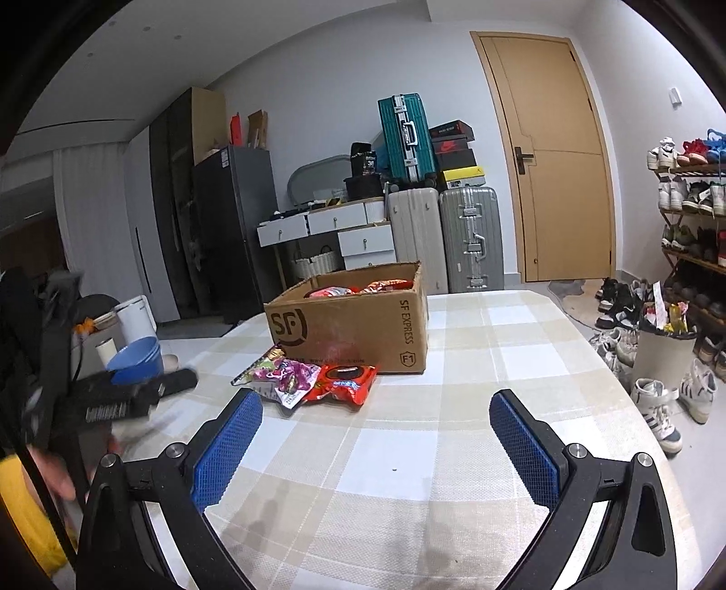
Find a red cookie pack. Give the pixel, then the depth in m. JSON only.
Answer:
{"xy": [345, 384], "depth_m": 0.276}

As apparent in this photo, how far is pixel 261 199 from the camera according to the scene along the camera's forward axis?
1944mm

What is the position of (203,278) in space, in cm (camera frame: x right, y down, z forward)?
(-157.0, -32.7, 218.2)

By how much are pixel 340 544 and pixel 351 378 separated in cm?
17.2

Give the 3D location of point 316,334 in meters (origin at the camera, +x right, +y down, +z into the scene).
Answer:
(-0.070, 0.024, 0.328)

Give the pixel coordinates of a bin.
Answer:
(662, 356)

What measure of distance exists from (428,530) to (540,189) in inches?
95.49

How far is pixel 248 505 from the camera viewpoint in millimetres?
169

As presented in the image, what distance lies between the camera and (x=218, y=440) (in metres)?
0.070

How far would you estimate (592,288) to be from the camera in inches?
68.21

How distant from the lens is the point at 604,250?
1.839 meters

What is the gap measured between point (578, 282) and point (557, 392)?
2.325 m

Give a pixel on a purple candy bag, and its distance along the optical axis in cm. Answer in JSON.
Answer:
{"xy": [282, 374], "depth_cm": 29.8}

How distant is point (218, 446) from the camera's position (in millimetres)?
69

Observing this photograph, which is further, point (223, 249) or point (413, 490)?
point (223, 249)

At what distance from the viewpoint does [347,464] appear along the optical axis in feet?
0.679

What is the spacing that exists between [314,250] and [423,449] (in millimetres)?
1896

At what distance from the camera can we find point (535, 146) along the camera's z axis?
1.685 meters

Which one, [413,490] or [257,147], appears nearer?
[413,490]

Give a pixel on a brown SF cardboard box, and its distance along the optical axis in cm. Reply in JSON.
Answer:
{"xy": [354, 331], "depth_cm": 31.3}

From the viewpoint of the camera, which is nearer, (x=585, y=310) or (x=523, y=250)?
(x=585, y=310)
